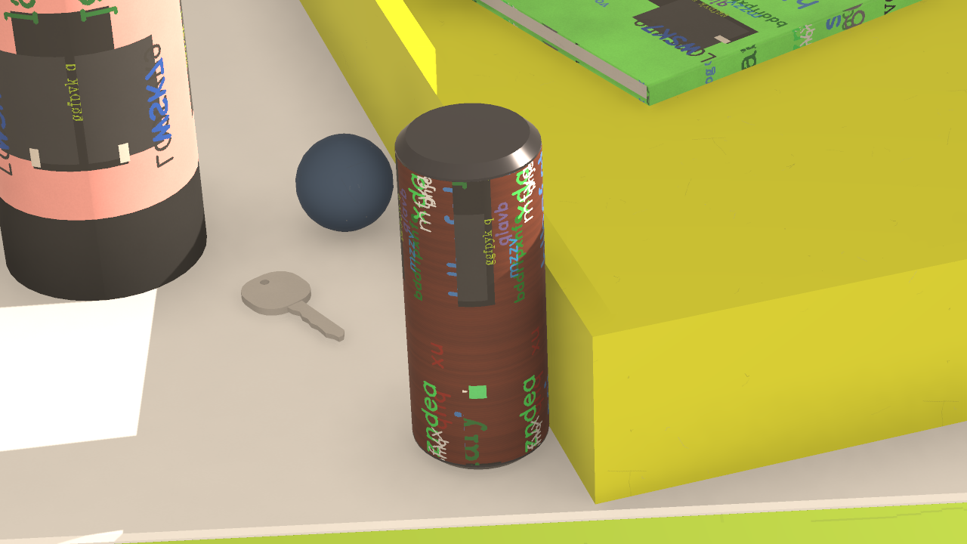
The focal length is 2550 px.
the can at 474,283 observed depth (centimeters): 92.2
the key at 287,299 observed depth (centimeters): 107.1
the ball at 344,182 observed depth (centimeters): 109.4
